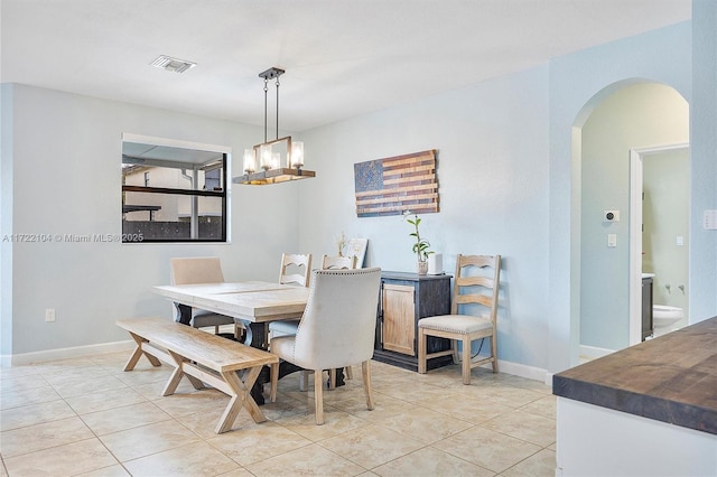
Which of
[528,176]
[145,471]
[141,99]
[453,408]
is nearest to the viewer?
[145,471]

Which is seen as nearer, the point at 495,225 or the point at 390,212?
the point at 495,225

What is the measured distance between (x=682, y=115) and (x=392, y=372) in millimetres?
3222

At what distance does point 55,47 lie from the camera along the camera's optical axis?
3.46 meters

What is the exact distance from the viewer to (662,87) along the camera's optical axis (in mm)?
4156

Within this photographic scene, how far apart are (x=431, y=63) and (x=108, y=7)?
2221 mm

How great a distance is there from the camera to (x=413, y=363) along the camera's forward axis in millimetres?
4098

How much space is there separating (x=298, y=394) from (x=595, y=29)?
3148 mm

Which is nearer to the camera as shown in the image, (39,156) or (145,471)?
(145,471)

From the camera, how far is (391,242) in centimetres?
505

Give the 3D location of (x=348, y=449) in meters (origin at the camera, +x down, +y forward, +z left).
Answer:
(1.09, 2.51, 0.05)

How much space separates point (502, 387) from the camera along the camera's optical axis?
3.60 meters

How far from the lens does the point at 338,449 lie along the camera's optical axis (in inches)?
98.9

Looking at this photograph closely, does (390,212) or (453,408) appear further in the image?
(390,212)

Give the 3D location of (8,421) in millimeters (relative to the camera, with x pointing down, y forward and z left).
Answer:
(1095, 2912, 2093)

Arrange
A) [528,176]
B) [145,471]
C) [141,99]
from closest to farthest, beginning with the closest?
1. [145,471]
2. [528,176]
3. [141,99]

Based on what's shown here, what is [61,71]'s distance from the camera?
13.0 feet

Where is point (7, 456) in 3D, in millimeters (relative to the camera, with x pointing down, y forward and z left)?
(1084, 2422, 1747)

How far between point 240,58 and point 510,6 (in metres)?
1.95

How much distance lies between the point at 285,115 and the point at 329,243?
1.56m

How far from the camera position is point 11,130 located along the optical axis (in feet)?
14.0

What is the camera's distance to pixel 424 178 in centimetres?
466

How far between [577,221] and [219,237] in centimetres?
387
